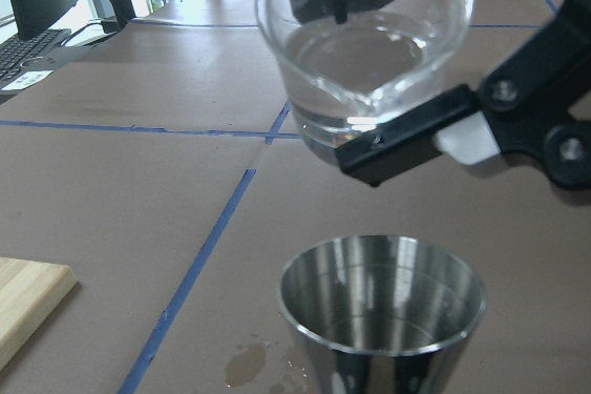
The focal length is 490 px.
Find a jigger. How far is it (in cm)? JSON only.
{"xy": [383, 313], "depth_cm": 19.2}
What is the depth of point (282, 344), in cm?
32.3
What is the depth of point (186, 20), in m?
0.964
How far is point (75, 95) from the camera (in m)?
0.683
